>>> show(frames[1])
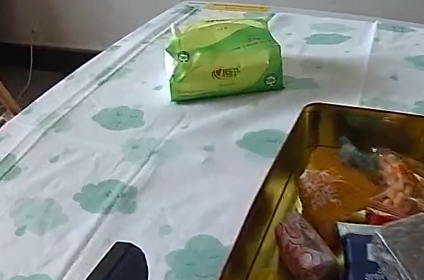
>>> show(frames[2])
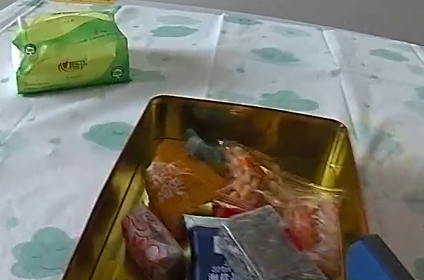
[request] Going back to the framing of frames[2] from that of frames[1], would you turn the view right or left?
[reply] Right
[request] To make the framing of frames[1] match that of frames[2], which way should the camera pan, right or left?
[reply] Right
